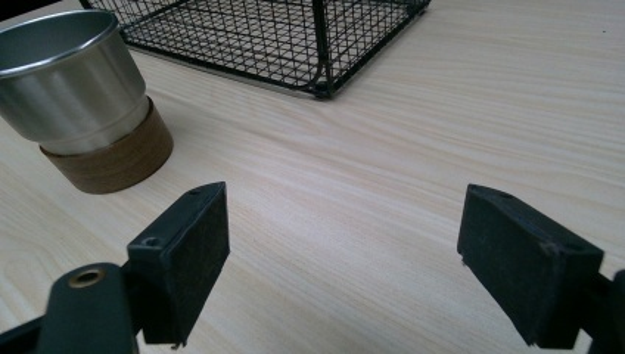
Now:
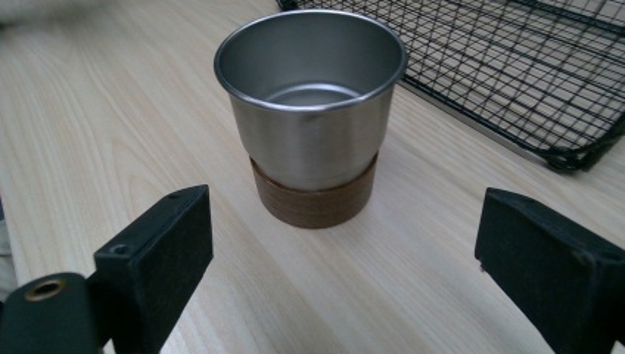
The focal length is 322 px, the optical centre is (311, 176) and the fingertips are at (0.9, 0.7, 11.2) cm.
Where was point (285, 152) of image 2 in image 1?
[47, 114]
